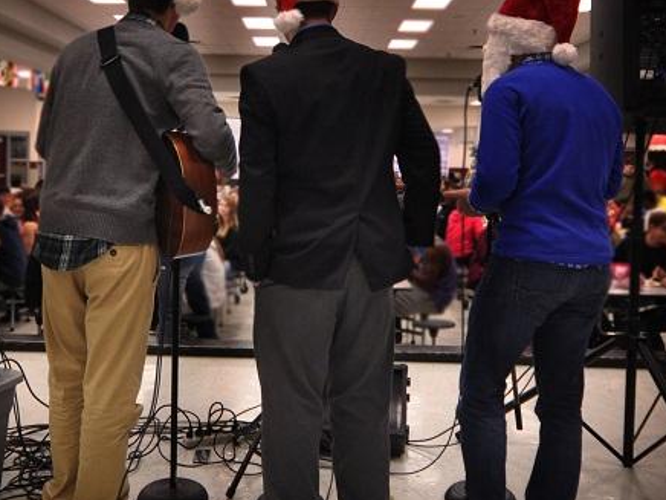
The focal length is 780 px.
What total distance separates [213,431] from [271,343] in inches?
52.2

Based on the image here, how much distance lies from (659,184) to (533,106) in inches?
485

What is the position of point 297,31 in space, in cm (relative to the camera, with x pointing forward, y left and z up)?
(217, 10, 62)

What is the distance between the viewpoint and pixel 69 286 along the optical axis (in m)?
2.26

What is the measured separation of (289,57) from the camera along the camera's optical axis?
2.08 meters

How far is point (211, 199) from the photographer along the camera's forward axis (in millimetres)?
2356

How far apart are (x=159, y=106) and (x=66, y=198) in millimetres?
377

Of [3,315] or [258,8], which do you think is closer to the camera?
[3,315]

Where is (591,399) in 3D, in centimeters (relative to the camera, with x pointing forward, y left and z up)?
(399, -131, -76)

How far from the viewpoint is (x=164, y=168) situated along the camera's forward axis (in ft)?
7.15

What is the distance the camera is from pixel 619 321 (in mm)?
5415

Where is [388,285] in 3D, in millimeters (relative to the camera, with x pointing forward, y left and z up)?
(2160, -153, -97)

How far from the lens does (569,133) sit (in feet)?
7.10

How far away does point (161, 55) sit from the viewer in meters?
2.20

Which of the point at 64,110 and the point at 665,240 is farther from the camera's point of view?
the point at 665,240

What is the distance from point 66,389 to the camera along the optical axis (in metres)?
2.30

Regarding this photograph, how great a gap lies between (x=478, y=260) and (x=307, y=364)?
10.7 ft

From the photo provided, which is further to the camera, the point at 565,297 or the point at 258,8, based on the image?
the point at 258,8

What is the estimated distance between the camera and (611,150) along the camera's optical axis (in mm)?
2336

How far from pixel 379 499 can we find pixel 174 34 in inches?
58.9

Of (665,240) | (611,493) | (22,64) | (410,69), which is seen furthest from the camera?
(410,69)

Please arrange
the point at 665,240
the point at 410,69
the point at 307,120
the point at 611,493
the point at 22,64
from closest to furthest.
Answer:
the point at 307,120
the point at 611,493
the point at 665,240
the point at 22,64
the point at 410,69

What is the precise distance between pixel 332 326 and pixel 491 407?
55cm
